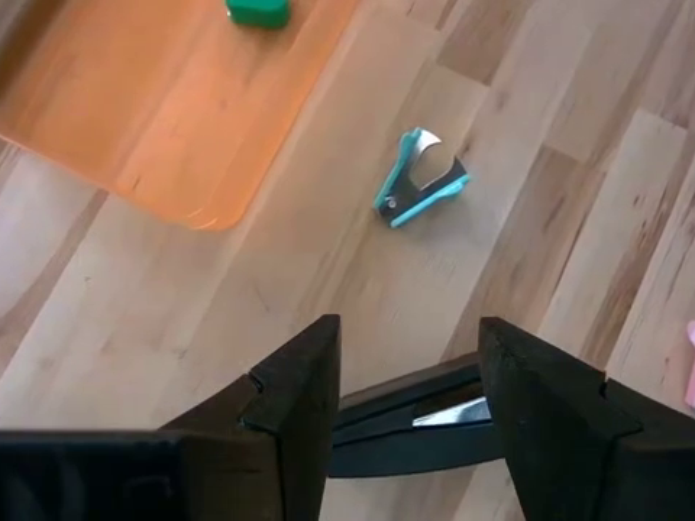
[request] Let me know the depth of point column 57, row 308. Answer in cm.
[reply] Somewhere near 28.4 cm.
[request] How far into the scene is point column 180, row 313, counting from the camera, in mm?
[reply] Roughly 280 mm.
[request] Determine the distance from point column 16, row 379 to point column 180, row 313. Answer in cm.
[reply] Roughly 10.2 cm.
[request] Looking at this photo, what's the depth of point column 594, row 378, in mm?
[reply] Somewhere near 73 mm.
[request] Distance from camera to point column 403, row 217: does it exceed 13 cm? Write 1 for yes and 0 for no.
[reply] 1
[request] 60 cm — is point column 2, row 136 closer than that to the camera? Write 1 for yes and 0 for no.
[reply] 1
